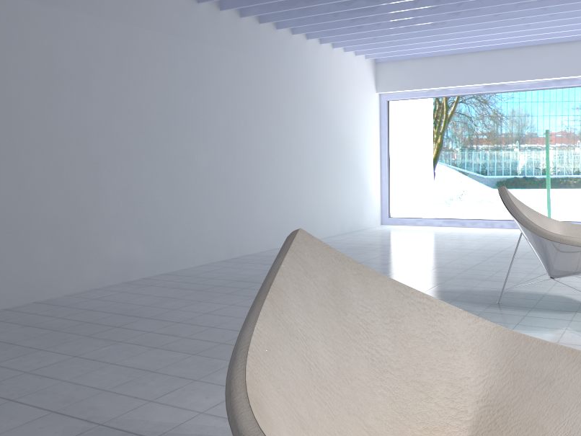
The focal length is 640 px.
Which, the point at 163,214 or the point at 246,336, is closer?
the point at 246,336

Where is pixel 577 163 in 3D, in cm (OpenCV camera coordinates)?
(442, -85, 987)

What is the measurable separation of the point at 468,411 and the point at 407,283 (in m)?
3.50

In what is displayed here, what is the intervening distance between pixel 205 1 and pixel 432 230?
4643mm

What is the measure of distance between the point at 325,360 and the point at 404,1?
5664 mm

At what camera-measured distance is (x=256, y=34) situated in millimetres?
6766

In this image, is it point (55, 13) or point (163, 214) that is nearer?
point (55, 13)

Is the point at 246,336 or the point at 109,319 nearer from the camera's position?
the point at 246,336

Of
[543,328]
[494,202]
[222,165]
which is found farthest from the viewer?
[494,202]

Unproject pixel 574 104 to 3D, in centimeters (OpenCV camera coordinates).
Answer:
(437, -175, 982)

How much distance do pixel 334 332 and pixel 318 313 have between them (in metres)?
0.05

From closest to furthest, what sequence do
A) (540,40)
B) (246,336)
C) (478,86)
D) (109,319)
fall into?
(246,336), (109,319), (540,40), (478,86)

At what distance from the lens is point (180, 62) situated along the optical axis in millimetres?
5715

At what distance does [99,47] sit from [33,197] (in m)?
1.31

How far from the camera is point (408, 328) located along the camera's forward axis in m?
1.50

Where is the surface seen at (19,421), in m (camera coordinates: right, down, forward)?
(-0.98, 0.74, 2.34)

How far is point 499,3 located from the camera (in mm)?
6201

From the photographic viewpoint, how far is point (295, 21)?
22.9 feet

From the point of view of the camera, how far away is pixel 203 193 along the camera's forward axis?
606 cm

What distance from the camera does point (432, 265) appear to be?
227 inches

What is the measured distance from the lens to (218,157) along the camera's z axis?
20.5 feet

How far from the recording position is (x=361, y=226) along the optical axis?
9201mm

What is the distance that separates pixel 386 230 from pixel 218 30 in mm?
3953
